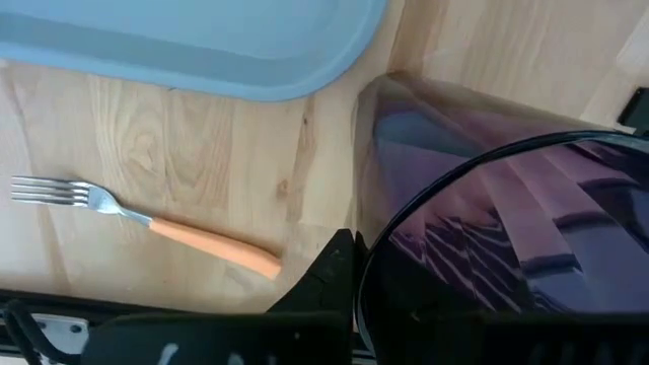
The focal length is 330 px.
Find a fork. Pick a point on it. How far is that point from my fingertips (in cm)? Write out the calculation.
Where the fingertips would meet: at (357, 243), depth ≈ 11.0 cm
Fork: at (153, 228), depth ≈ 26.7 cm
Forward = object depth − fingertip depth = 26.7 − 11.0 = 15.7 cm
Right of the fingertips ≈ -15.2 cm
Down from the fingertips ≈ 1.6 cm
Total distance = √(forward² + right² + down²) = √(15.7² + (-15.2)² + 1.6²) = 21.9 cm
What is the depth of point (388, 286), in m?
0.069
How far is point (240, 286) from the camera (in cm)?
31.3
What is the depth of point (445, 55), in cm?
21.2
